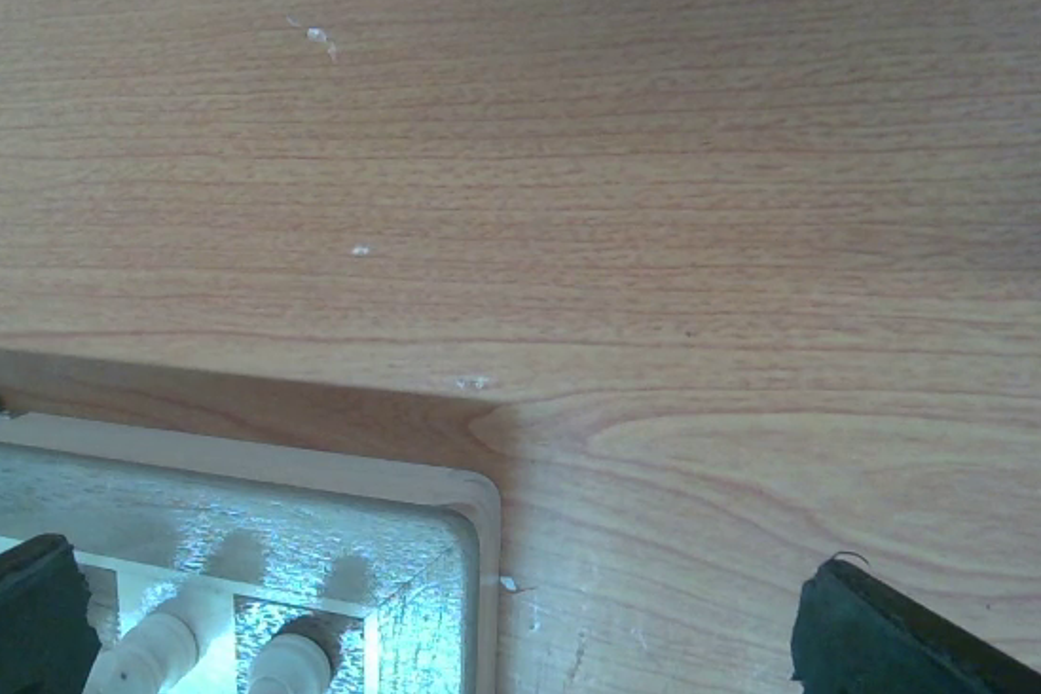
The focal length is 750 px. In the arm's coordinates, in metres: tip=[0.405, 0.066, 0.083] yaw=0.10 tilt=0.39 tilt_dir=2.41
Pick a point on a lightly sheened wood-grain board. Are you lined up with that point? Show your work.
Lightly sheened wood-grain board: at (672, 154)
Spot straight below the gripper: (535, 432)
Offset right in the image ≈ 0.026 m
Offset up in the image ≈ 0.059 m
Image right, in the arm's axes = (cos(yaw), sin(yaw)) = (cos(0.10), sin(0.10)) = (0.995, 0.100)
Image up, in the arm's axes = (-sin(yaw), cos(yaw)) = (-0.100, 0.995)
Move = offset right · image right + offset up · image up = 0.026 · (0.995, 0.100) + 0.059 · (-0.100, 0.995) = (0.020, 0.061) m
Goal = tip + move = (0.405, 0.066) + (0.020, 0.061) = (0.425, 0.127) m
Length of the move = √(0.020² + 0.061²) = 0.064 m
Lined up (within 0.02 m)? 0.064 ≥ 0.02, so no
